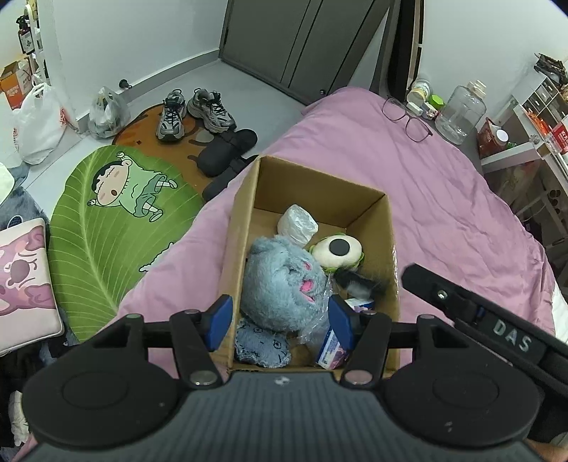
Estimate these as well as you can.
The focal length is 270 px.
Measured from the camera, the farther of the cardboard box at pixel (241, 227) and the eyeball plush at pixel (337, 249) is the eyeball plush.
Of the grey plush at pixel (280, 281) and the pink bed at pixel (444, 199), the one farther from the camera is the pink bed.
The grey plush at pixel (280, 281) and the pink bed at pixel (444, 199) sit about 421 millimeters from each other.
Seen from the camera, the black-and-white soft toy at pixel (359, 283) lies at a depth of 252 millimeters.
